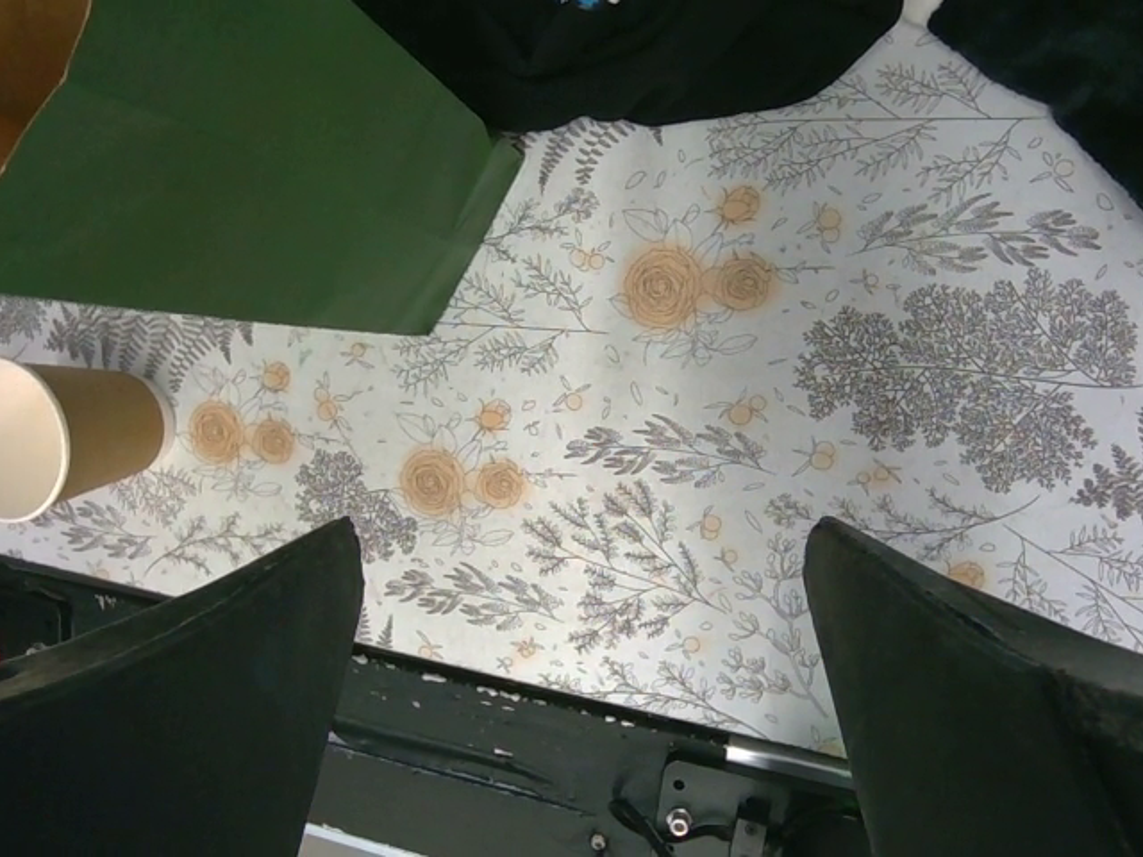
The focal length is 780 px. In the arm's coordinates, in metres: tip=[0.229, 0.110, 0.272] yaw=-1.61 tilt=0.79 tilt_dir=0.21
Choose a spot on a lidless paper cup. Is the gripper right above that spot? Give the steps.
Lidless paper cup: pixel (45, 438)
Going straight down, the gripper lands at: (709, 415)
Offset right in the picture ~ -0.337 m
Offset up in the picture ~ -0.009 m
Picture right, in the arm's axes = (cos(yaw), sin(yaw)) = (cos(-1.61), sin(-1.61)) = (-0.039, -0.999)
Picture up, in the arm's axes = (-sin(yaw), cos(yaw)) = (0.999, -0.039)
Move = offset right * picture right + offset up * picture up = -0.337 * (-0.039, -0.999) + (-0.009) * (0.999, -0.039) = (0.004, 0.337) m
Goal = tip + move = (0.229, 0.110) + (0.004, 0.337) = (0.233, 0.447) m
Distance to move = sqrt(0.004**2 + 0.337**2) = 0.337 m
Lined up (within 0.02 m)? 0.337 >= 0.02, so no
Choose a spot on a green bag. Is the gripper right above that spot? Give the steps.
Green bag: pixel (233, 179)
Going straight down, the gripper lands at: (709, 415)
Offset right in the picture ~ -0.121 m
Offset up in the picture ~ 0.086 m
Picture right, in the arm's axes = (cos(yaw), sin(yaw)) = (cos(-1.61), sin(-1.61)) = (-0.039, -0.999)
Picture up, in the arm's axes = (-sin(yaw), cos(yaw)) = (0.999, -0.039)
Move = offset right * picture right + offset up * picture up = -0.121 * (-0.039, -0.999) + 0.086 * (0.999, -0.039) = (0.091, 0.118) m
Goal = tip + move = (0.229, 0.110) + (0.091, 0.118) = (0.320, 0.228) m
Distance to move = sqrt(0.091**2 + 0.118**2) = 0.149 m
Lined up (within 0.02 m)? 0.149 >= 0.02, so no
